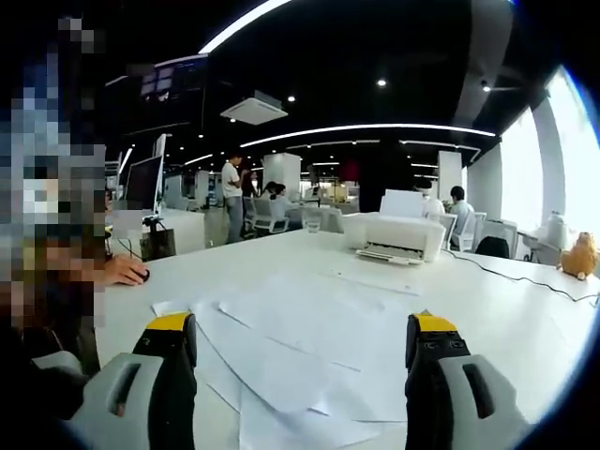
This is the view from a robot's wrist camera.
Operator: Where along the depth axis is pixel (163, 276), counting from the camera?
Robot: 43.8cm
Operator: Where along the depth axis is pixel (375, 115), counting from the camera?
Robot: 345.9cm
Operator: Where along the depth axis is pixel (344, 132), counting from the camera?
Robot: 465.8cm
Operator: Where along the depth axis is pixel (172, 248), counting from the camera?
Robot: 169.8cm
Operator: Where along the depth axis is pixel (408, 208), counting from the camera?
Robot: 90.0cm
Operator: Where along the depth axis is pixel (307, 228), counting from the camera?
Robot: 118.7cm
